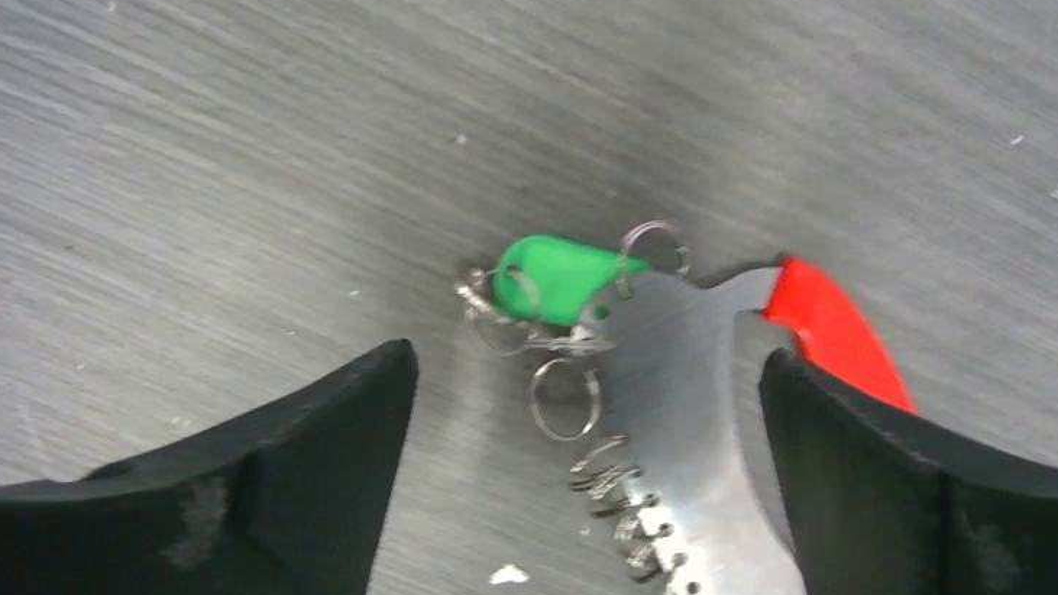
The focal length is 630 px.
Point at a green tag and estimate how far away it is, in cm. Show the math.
Pixel: (568, 268)
Opposite edges: (544, 322), (565, 239)
Size in pixels = √((565 − 544)² + (322 − 239)²) = 86 px
Physical size ≈ 2.4 cm
Depth = focal length × physical size / size in pixels = 630 × 2.4 / 86 = 17.6 cm
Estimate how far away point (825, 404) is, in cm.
11.2
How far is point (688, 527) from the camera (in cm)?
18.8
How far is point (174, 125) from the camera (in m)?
0.167
